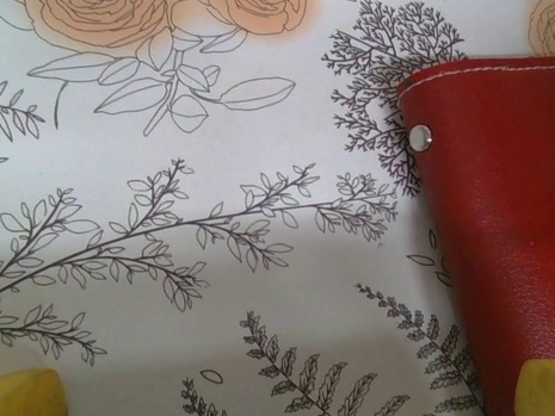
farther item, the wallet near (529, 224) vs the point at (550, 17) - the point at (550, 17)
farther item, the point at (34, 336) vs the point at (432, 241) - the point at (432, 241)
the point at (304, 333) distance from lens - 10.9 centimetres
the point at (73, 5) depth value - 11.6 centimetres
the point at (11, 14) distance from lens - 11.2 centimetres
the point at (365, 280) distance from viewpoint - 11.6 centimetres
